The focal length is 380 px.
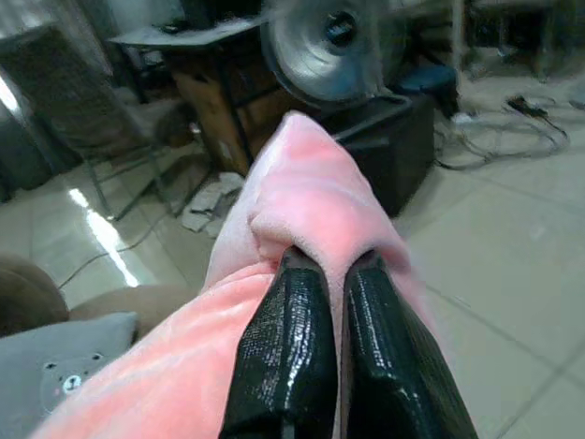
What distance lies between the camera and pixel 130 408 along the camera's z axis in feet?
0.33

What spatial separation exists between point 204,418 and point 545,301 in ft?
3.53

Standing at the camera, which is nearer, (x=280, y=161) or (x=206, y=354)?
(x=206, y=354)

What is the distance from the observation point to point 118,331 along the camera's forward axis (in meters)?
0.58

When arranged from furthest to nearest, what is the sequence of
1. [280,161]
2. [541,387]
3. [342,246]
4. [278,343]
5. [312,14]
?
[312,14]
[541,387]
[280,161]
[342,246]
[278,343]

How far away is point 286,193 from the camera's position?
0.344 ft

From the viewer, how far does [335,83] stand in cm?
116.0

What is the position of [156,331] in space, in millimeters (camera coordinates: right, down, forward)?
(-46, 38, 130)

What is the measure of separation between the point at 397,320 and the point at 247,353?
0.03m

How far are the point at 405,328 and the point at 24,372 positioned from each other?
570mm

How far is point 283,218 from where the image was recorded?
0.09m

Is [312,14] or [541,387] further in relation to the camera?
[312,14]

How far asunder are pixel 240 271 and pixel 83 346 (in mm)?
509

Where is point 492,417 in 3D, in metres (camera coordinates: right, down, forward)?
(0.416, 0.412, 0.793)

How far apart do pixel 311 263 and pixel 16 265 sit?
844 mm

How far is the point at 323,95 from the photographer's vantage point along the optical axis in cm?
116.3

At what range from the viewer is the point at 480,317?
0.95 meters

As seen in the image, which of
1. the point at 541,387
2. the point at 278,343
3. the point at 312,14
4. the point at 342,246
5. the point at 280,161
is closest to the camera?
the point at 278,343

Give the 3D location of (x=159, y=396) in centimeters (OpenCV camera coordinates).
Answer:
(-3.4, 4.5, 9.8)

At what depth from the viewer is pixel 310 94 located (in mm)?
1156

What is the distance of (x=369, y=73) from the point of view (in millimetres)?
1186

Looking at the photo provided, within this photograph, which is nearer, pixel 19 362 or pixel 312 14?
pixel 19 362

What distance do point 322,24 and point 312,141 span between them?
107.8 cm
